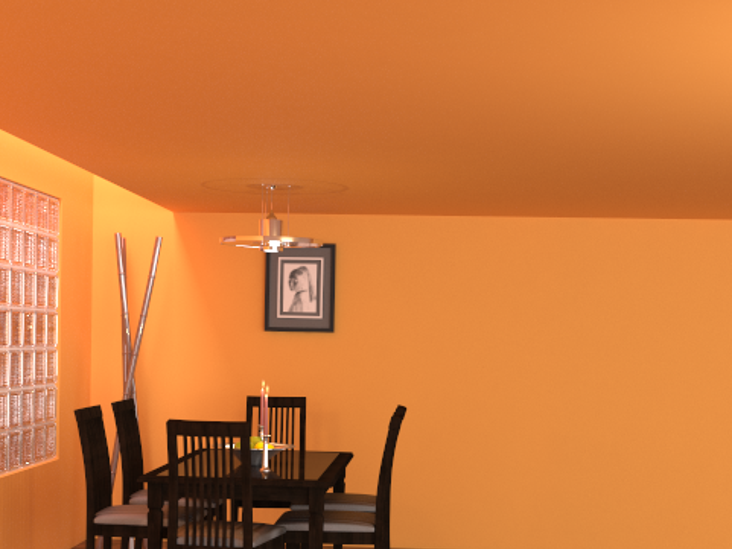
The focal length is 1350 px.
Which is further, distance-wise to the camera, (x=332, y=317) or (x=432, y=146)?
(x=332, y=317)

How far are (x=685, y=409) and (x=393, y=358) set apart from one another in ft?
4.93

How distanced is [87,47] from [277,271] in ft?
13.0

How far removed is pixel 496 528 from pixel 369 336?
46.6 inches

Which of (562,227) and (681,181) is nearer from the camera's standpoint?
(681,181)

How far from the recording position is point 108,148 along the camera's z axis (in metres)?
4.64

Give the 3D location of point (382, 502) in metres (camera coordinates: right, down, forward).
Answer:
(0.06, 0.83, 4.89)

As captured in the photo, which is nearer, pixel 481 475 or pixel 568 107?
pixel 568 107

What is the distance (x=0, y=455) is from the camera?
5599 millimetres

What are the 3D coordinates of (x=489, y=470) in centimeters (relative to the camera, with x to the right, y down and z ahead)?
(63, 101, 688)

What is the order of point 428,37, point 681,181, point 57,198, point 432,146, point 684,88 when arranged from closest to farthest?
point 428,37, point 684,88, point 432,146, point 681,181, point 57,198

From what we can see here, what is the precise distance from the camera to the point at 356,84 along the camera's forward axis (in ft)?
11.2

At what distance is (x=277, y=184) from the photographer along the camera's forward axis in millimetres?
5664

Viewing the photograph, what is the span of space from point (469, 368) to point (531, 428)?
0.44m

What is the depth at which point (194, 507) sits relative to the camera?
4.46m

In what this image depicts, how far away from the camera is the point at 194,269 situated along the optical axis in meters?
7.01

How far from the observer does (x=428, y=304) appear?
6936mm

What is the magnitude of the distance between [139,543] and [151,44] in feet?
10.8

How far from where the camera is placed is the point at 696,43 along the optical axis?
2879 mm

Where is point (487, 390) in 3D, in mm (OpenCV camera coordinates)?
(623, 593, 6900)

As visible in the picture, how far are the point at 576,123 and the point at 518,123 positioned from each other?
0.17 m

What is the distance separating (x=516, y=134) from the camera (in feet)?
13.7

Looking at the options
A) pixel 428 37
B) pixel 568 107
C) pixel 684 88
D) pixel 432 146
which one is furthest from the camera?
pixel 432 146
